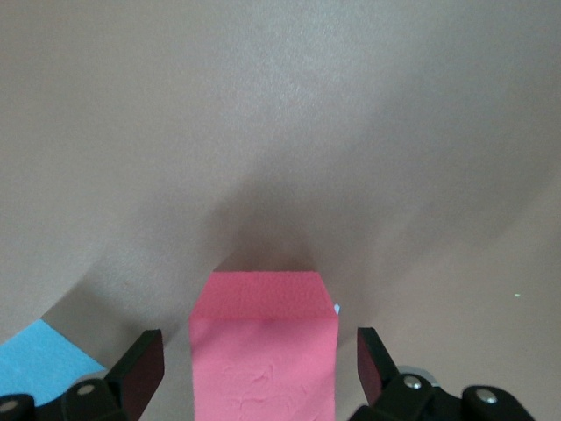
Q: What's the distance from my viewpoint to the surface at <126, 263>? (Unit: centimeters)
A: 18.7 cm
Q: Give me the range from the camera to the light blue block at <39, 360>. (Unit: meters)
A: 0.172 m
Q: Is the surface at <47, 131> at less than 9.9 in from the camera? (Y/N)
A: Y
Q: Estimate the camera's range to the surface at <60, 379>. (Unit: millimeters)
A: 172 mm
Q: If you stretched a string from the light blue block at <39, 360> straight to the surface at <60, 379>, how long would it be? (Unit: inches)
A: 0.6 in
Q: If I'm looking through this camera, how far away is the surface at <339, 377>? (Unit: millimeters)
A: 202 mm
